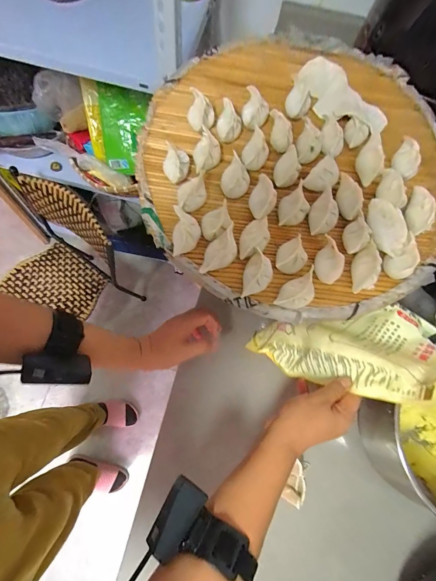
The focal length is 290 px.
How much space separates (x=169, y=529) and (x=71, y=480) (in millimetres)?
828

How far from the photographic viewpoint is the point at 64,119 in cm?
86.2

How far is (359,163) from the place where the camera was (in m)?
0.46

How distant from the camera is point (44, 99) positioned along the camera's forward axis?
83.8cm

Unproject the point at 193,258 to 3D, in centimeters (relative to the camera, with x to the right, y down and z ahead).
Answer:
(-3.4, -3.8, 38.7)

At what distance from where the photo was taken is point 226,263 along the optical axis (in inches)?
14.91

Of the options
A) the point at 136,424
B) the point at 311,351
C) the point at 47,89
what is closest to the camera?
the point at 311,351

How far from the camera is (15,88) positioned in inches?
31.88

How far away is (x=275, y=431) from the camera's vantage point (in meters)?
0.31

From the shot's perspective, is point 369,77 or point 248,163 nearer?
point 248,163

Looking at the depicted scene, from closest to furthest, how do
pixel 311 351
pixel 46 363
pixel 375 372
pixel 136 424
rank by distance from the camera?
pixel 46 363
pixel 375 372
pixel 311 351
pixel 136 424

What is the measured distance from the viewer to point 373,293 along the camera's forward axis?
39.7 cm

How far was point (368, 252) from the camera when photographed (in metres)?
0.40

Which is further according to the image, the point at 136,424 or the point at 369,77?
the point at 136,424

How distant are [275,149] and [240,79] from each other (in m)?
0.14

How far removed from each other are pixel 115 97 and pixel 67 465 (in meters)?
1.16

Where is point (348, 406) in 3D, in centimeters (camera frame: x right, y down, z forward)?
(15.5, 14.3, 34.1)

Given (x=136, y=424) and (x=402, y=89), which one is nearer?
(x=402, y=89)

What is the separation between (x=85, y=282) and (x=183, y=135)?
0.70m

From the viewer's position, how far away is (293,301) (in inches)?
14.17

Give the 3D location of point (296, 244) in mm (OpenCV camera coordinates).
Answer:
(96, -52, 382)

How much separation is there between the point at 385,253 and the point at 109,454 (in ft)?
3.80

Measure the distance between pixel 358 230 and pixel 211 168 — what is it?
215 mm
